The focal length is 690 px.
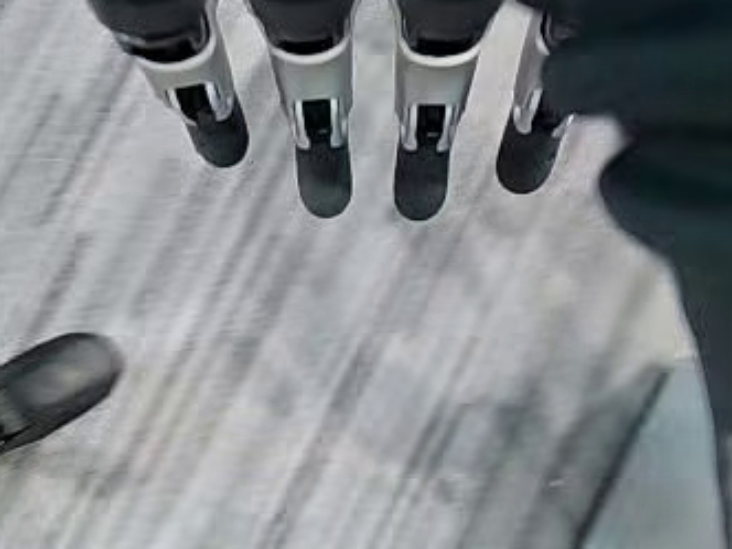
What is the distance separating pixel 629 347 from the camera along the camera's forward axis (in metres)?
0.710

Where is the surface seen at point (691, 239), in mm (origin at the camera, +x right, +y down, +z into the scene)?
(32, -3, 69)

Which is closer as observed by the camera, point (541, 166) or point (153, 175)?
point (541, 166)

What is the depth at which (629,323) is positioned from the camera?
71.2 cm

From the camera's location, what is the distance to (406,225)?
0.636m

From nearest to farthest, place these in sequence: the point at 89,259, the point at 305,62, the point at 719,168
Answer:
the point at 719,168, the point at 305,62, the point at 89,259

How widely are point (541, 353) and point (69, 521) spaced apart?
45.7cm

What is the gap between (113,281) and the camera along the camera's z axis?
1.903ft

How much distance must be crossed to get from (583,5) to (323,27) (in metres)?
0.063

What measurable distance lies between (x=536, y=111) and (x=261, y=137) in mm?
478

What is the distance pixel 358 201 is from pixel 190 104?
0.462m

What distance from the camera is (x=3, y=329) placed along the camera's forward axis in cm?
56.5

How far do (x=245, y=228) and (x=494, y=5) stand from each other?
0.510m

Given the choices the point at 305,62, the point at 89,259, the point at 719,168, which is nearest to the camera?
the point at 719,168

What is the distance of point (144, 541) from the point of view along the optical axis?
580 mm

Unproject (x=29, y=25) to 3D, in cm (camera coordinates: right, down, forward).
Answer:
(-26.4, -19.4, 56.9)

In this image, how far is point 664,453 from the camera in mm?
615

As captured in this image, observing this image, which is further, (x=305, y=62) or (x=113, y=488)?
(x=113, y=488)

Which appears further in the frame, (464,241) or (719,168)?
(464,241)

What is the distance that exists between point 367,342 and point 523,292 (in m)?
0.166

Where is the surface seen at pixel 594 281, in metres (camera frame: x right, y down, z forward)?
(0.231, 0.008, 0.696)

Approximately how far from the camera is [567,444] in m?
0.688

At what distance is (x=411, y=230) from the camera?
2.088 feet
